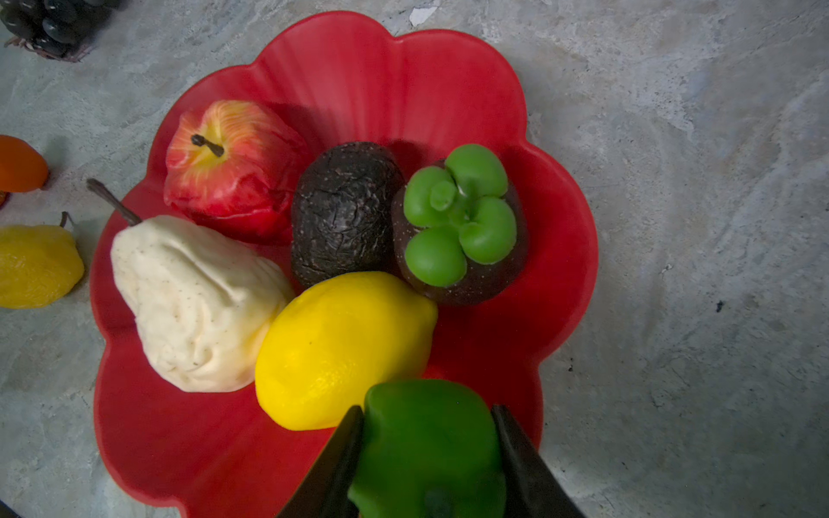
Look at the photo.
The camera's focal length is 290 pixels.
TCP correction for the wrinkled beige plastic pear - 4 in left and 1 in up
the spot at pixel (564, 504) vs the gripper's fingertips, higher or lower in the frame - Lower
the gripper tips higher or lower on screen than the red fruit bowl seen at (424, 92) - Lower
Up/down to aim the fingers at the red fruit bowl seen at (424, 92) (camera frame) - Up
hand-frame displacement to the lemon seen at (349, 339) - 1 in left, 0 in up and 1 in forward
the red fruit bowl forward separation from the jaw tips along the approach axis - 5 in
